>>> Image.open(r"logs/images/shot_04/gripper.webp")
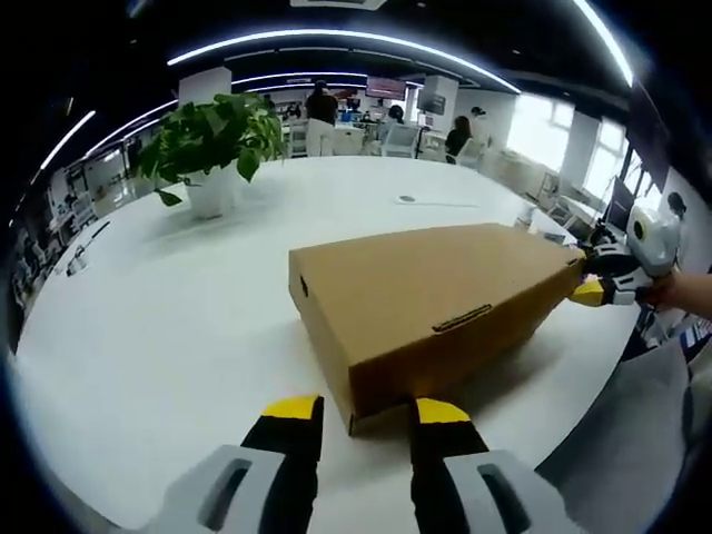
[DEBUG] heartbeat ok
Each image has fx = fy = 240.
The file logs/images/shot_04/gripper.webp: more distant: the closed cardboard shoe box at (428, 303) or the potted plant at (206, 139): the potted plant
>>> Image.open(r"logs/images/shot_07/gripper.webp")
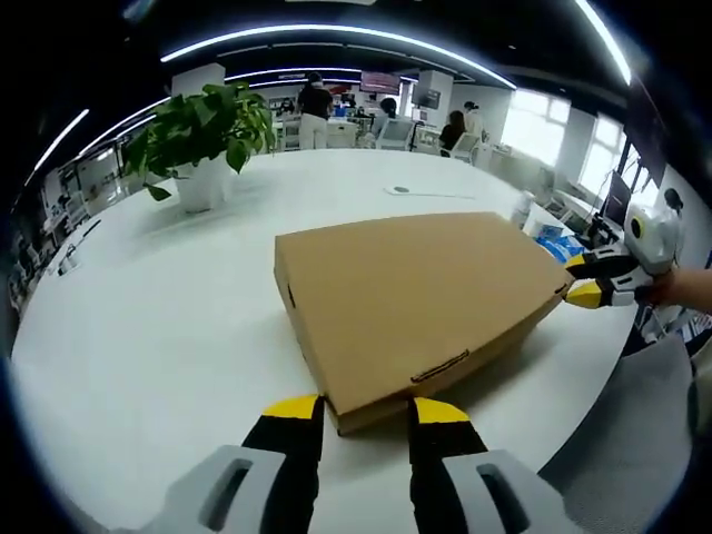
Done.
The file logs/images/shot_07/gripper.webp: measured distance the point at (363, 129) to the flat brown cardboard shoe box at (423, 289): 3041mm
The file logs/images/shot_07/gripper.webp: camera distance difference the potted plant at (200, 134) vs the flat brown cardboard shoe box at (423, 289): 123mm
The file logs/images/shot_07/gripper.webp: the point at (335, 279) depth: 149mm
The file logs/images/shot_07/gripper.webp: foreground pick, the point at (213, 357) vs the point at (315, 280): the point at (315, 280)
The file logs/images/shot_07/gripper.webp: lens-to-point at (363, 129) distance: 2439mm
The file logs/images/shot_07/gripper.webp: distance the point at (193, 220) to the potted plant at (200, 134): 192mm
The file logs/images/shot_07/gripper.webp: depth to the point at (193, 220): 388mm
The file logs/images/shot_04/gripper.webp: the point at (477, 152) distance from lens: 2545mm
